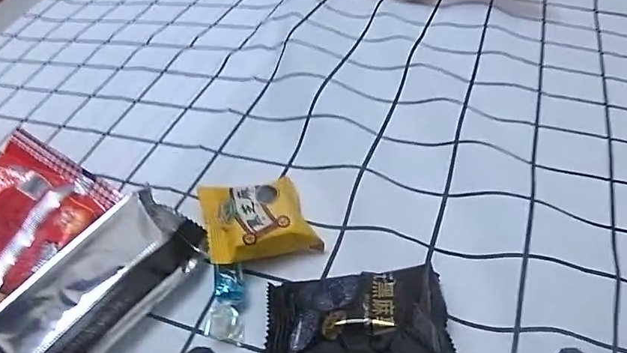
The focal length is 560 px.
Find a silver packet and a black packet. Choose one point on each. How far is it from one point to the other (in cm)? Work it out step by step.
Silver packet: at (94, 282), depth ~ 22.2 cm
Black packet: at (359, 325), depth ~ 20.7 cm
Gap across the image ~ 12.0 cm
Depth gap = 22.2 - 20.7 = 1.5 cm
Distance = sqrt(gap across the image**2 + depth gap**2) = sqrt(12.0**2 + 1.5**2) = 12.1 cm
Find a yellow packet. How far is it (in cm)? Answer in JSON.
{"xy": [254, 219], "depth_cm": 25.9}
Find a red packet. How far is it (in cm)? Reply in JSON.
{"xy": [2, 224], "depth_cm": 23.1}
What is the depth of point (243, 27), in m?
0.434
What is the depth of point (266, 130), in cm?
33.9
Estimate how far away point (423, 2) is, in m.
0.453
